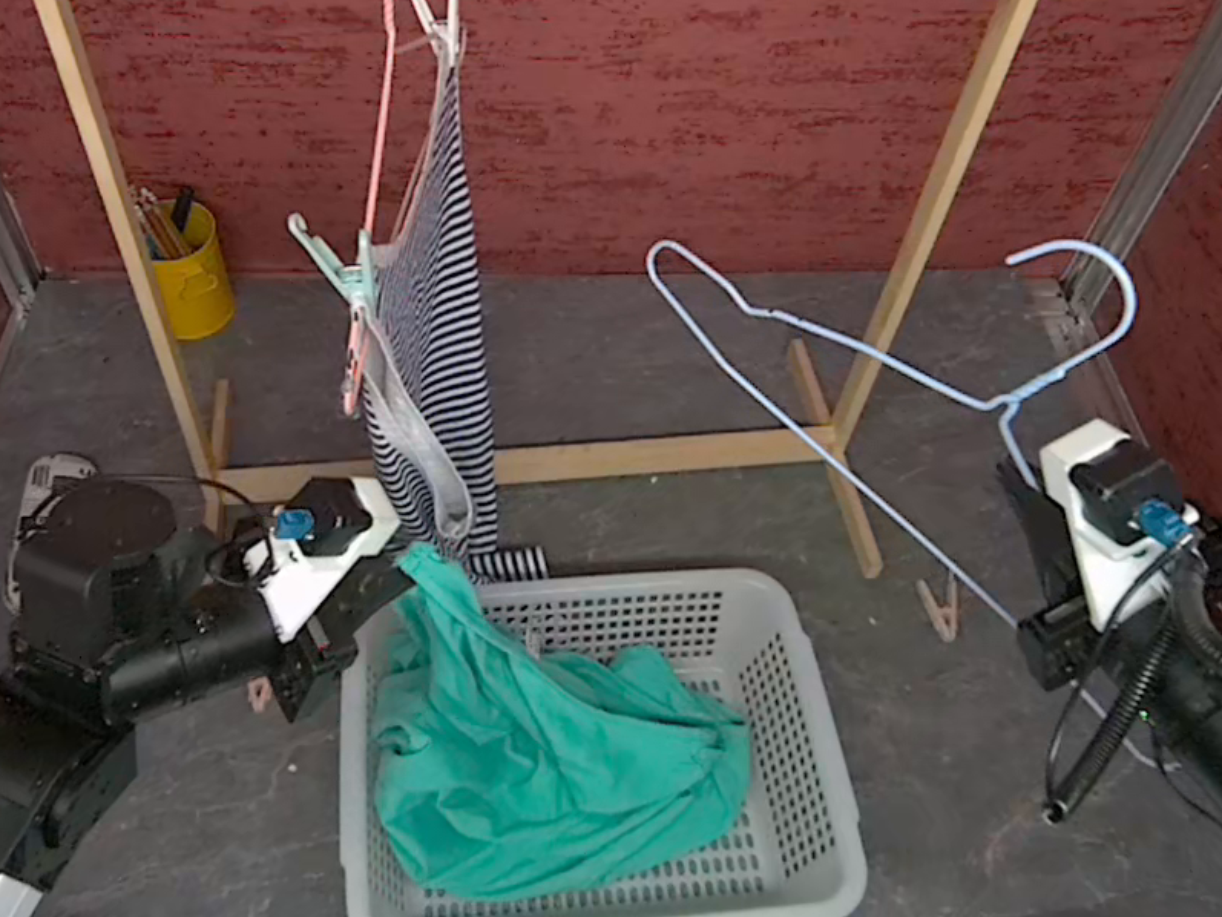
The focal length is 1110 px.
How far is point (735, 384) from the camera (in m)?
0.66
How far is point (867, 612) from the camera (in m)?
0.98
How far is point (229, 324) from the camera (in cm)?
118.7
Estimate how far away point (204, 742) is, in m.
0.90
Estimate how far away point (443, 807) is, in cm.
78.1
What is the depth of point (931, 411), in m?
1.13
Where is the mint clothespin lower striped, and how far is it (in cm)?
(358, 282), 60.7 cm
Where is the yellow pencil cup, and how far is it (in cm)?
(198, 304), 112.3 cm
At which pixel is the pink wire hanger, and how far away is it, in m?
(353, 367), 0.595 m
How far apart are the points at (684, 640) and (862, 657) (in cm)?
16.5
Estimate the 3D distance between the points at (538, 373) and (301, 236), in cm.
58.8
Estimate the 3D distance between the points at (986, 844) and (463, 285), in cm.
59.7
